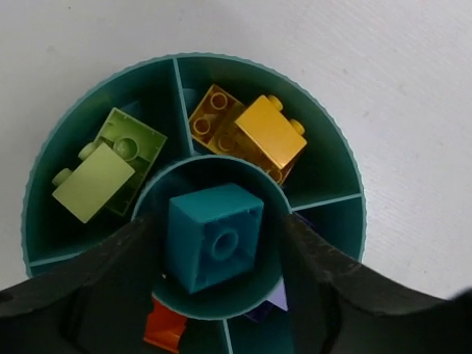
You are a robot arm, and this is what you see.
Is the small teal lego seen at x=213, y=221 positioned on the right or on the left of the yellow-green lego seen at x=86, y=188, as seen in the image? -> right
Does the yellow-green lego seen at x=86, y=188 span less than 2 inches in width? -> yes
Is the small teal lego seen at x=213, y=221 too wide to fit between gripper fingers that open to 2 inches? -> no
